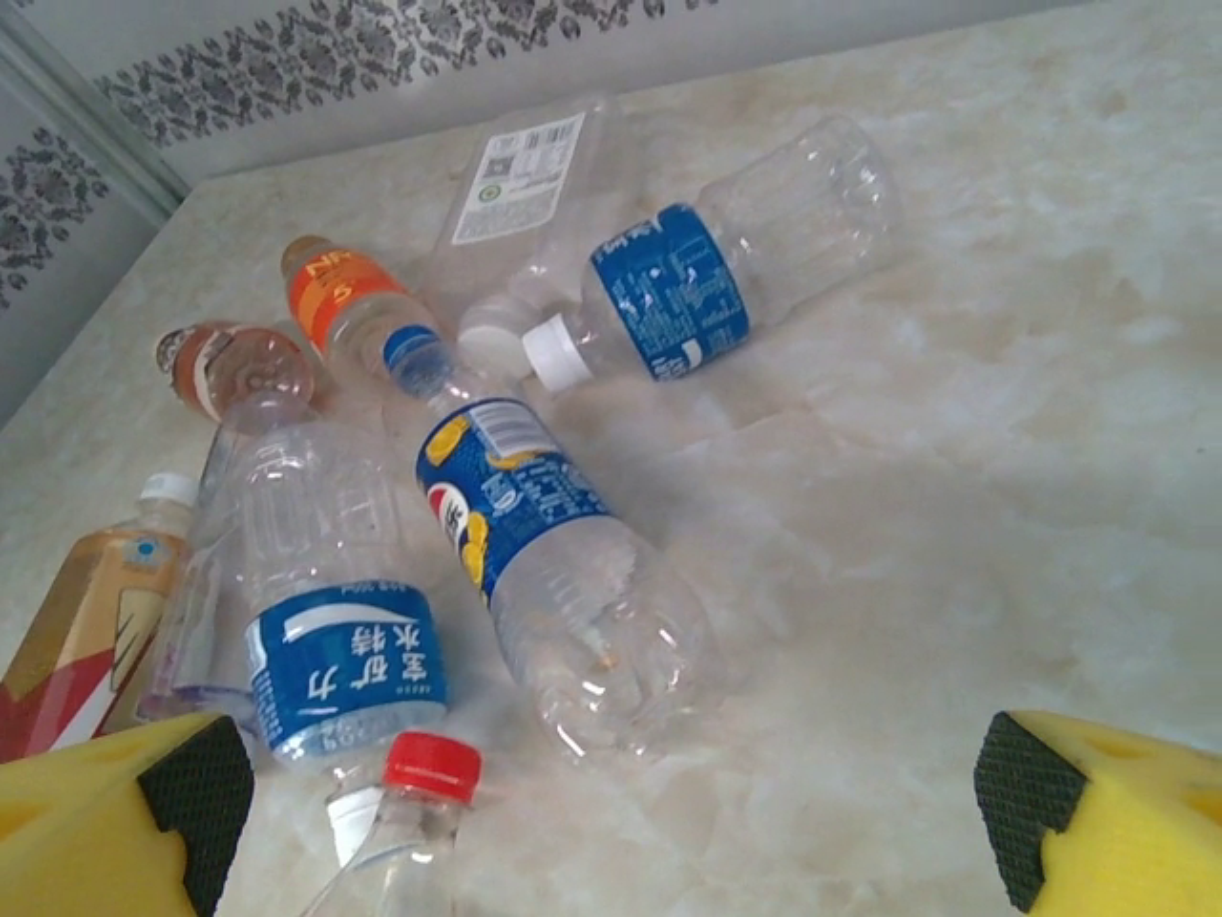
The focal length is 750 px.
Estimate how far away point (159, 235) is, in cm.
68.0
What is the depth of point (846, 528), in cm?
26.8
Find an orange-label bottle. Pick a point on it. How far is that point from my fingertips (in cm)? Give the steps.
Where the fingertips would meet: at (616, 750), depth ≈ 9.3 cm
Orange-label bottle: at (337, 277), depth ≈ 38.2 cm
Forward = object depth − fingertip depth = 38.2 − 9.3 = 28.9 cm
Right of the fingertips ≈ -14.1 cm
Down from the fingertips ≈ -13.2 cm
Distance = √(forward² + right² + down²) = √(28.9² + (-14.1)² + (-13.2)²) = 34.8 cm
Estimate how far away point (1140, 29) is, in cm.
34.4
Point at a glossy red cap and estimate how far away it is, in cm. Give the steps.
Position in the image: (430, 763)
Opposite edges: (388, 755), (479, 776)
Size in the image = √((479 − 388)² + (776 − 755)²) = 93 px
Actual size ≈ 2.9 cm
Depth = focal length × actual size ÷ size in the image = 750 × 2.9 ÷ 93 = 23.4 cm
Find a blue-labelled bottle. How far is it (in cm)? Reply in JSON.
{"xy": [608, 644], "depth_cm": 21.9}
